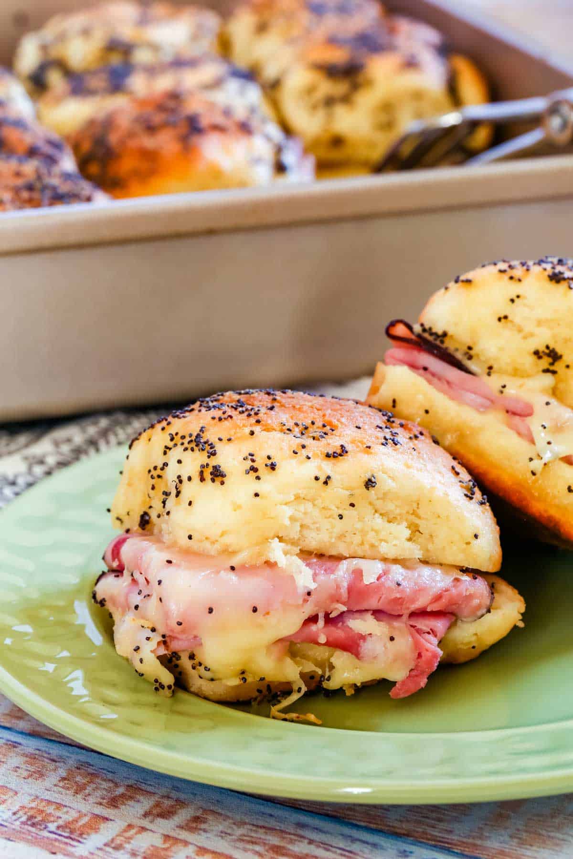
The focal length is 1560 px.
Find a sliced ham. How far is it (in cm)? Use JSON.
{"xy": [279, 600], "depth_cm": 25.9}
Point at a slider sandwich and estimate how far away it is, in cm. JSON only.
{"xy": [296, 551], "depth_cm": 26.4}
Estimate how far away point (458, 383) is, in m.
0.308
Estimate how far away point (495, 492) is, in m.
0.302
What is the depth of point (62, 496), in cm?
32.7
